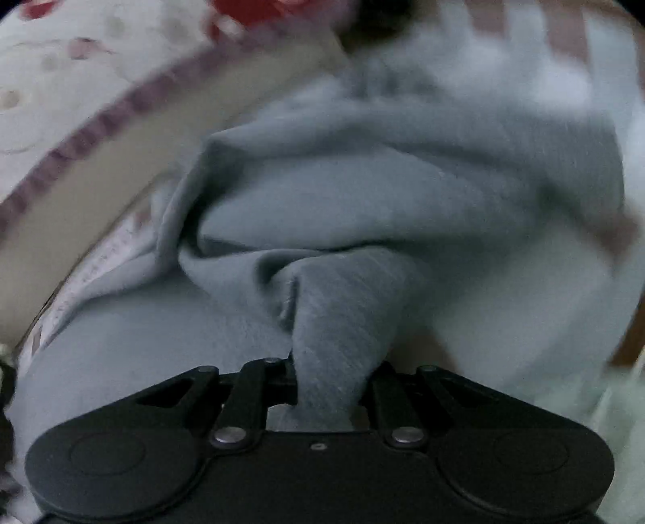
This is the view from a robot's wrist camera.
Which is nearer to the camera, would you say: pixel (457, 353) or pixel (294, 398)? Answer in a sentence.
Looking at pixel (457, 353) and pixel (294, 398), the camera sits closer to pixel (294, 398).
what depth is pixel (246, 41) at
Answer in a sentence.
From the viewpoint of this photo, pixel (246, 41) is 336 millimeters away.
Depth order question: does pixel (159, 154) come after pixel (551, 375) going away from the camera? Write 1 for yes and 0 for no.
1
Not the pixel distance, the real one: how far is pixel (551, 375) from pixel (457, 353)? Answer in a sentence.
Pixel (457, 353) lies at a distance from pixel (551, 375) of about 60 millimeters.
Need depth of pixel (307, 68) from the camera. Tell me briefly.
The camera depth at pixel (307, 68) is 413 millimeters.
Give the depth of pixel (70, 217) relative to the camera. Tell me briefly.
The picture puts pixel (70, 217) at a depth of 393 millimeters.
